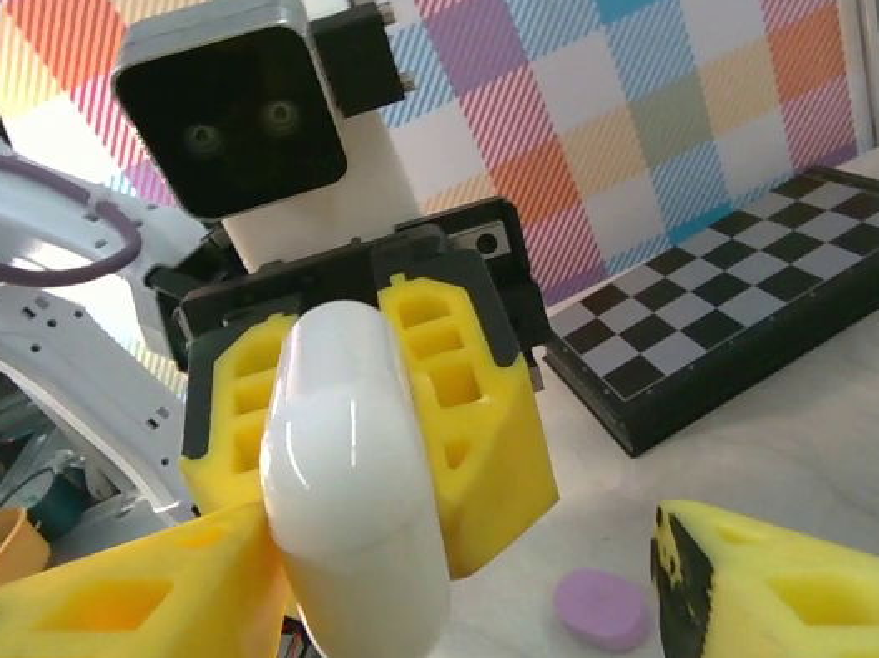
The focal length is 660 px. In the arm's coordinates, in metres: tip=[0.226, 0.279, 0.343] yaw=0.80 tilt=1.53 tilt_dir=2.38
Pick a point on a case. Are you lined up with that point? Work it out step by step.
Case: at (351, 504)
Where the gripper would land if lowered straight down: (469, 535)
Error right in the image ≈ -0.009 m
Error up in the image ≈ -0.007 m (measured parallel to the ground, though from here the point appears above the landing spot)
Image right, in the arm's axes = (cos(yaw), sin(yaw)) = (cos(0.80), sin(0.80)) = (0.697, 0.717)
Image up, in the arm's axes = (-sin(yaw), cos(yaw)) = (-0.717, 0.697)
Move = error right · image right + error up · image up = -0.009 · (0.697, 0.717) + (-0.007) · (-0.717, 0.697) = (-0.001, -0.011) m
Goal = tip + move = (0.226, 0.279) + (-0.001, -0.011) = (0.225, 0.268) m
Length of the move = √((-0.001)² + (-0.011)²) = 0.011 m
Lined up (within 0.02 m)? 0.011 < 0.02, so yes
